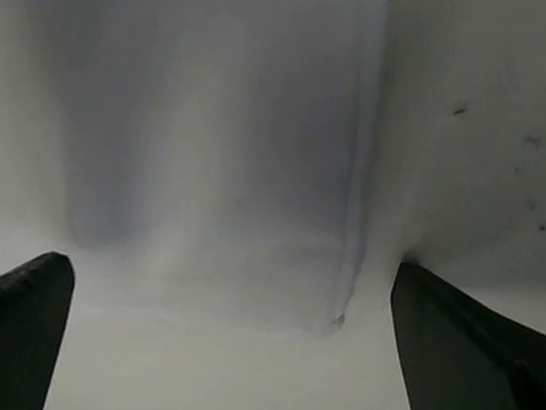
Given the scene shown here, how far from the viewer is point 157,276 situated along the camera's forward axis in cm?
16.3

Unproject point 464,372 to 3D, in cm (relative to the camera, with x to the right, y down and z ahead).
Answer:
(3.0, 2.6, 9.7)

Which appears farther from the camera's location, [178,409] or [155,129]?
[178,409]

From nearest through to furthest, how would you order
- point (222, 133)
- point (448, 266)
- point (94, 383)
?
point (222, 133) → point (448, 266) → point (94, 383)

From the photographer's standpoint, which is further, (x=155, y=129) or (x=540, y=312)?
(x=540, y=312)

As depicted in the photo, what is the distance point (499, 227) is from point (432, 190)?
0.058 ft

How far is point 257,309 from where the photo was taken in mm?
168

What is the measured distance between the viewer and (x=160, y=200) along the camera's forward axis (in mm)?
140

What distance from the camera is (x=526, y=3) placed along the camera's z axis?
94 millimetres

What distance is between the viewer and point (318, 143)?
120mm

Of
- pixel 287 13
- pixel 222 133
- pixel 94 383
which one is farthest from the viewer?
pixel 94 383

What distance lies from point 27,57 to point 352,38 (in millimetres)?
59

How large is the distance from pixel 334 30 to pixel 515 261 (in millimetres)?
70

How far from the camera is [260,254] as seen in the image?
0.150 metres

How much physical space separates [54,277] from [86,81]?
47mm

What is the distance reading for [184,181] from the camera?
133 mm

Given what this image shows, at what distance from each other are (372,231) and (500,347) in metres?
0.050

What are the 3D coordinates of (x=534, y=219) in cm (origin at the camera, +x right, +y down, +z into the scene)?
(5.3, 0.3, 12.8)

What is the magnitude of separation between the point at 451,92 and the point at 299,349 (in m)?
0.098

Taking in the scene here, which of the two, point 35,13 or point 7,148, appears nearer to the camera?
point 35,13

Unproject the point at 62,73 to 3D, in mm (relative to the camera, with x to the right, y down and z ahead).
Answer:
(-40, -25, 115)

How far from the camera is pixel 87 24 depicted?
0.106 m

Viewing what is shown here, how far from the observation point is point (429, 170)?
0.400 feet
